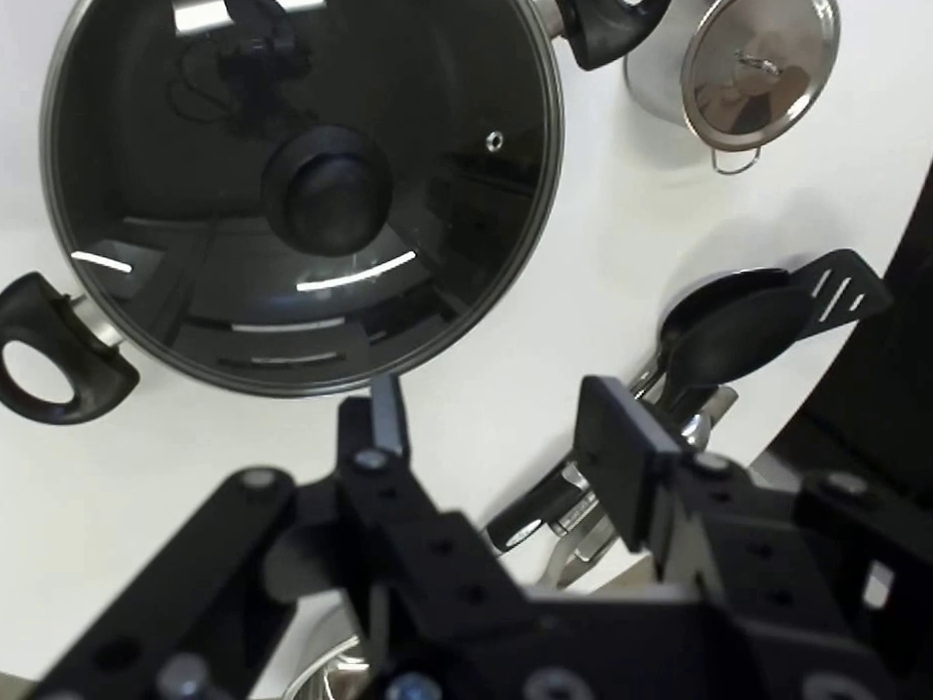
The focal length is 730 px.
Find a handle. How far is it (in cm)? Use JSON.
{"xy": [29, 317], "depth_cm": 36.0}
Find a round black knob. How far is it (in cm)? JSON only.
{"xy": [327, 175], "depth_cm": 29.1}
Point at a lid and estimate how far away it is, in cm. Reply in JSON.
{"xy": [763, 45], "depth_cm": 41.5}
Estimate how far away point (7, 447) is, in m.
0.508
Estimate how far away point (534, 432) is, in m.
0.598
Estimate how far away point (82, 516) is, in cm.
54.8
